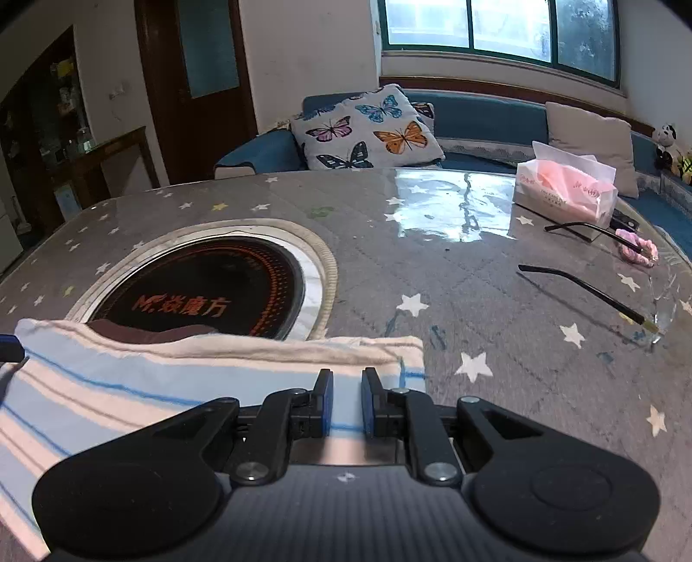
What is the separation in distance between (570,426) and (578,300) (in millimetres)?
125

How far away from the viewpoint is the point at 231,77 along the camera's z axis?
190.3 centimetres

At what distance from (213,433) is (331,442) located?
75mm

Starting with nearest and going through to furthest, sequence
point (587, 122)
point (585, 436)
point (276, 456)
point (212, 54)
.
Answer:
point (276, 456) < point (585, 436) < point (587, 122) < point (212, 54)

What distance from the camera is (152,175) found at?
2149 mm

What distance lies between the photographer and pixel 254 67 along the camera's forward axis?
1566 mm

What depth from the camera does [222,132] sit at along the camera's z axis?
2.05 meters

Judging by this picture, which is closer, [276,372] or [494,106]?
[276,372]

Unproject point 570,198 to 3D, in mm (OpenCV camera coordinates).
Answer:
(254, -116, 286)

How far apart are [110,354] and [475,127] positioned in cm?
183.0

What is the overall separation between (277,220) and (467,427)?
1.114 feet

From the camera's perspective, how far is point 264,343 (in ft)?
0.64

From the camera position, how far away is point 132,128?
187.9 cm

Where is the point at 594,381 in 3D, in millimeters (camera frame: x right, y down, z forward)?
(164, 53, 161)

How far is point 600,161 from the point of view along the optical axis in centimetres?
121.5

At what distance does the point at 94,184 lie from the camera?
2129 mm

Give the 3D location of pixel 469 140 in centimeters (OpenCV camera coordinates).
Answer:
(67.7, -87.8, 151.3)

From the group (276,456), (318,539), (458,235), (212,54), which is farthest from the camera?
(212,54)

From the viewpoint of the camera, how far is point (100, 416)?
16.6 cm

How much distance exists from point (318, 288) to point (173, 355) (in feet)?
0.42

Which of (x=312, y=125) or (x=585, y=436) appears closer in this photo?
(x=585, y=436)

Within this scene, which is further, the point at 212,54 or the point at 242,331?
the point at 212,54

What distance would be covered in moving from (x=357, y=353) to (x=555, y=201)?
0.993 ft
